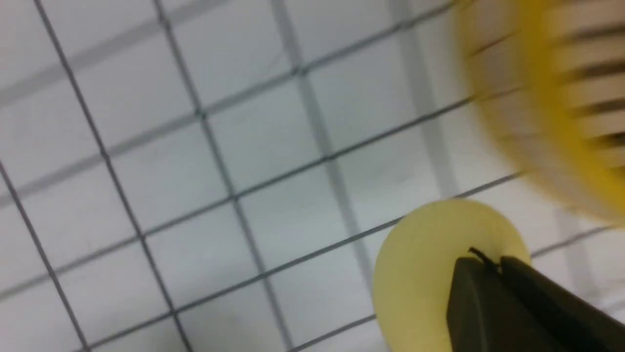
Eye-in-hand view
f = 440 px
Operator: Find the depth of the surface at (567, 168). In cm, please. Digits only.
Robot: 15.7
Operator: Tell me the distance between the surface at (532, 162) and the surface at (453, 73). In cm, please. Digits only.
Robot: 4.9
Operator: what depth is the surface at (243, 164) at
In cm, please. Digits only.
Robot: 19.9
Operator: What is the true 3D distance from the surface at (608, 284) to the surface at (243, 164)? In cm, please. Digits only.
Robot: 18.0
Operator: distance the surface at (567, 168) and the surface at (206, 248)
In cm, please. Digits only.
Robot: 15.3
